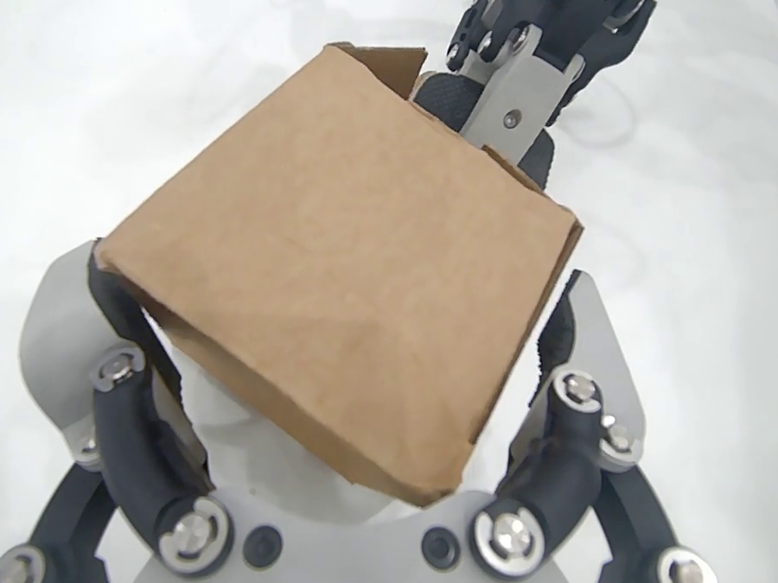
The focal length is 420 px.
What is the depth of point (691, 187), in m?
0.247
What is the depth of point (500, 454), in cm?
15.6
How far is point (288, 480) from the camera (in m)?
0.137
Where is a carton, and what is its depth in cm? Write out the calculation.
Pixel: (347, 277)
Edge pixels: (196, 156), (503, 377)
Size in pixels = √((503 − 196)² + (377 − 156)²) = 378 px
Actual size ≈ 8.9 cm
Depth = focal length × actual size / size in pixels = 420 × 8.9 / 378 = 9.9 cm
